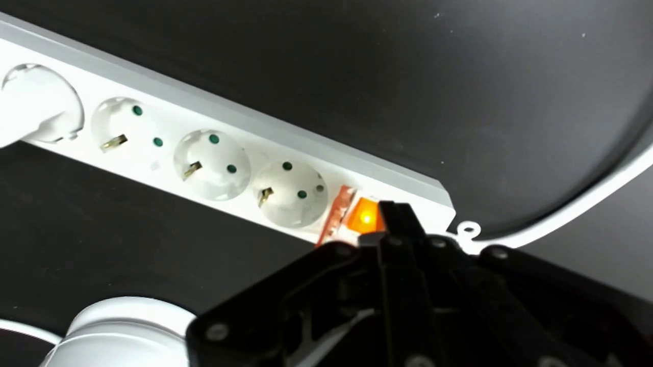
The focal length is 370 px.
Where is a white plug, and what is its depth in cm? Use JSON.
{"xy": [35, 106], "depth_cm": 17.1}
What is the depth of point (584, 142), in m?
0.216
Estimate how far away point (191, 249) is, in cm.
26.1
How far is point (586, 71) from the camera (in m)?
0.200
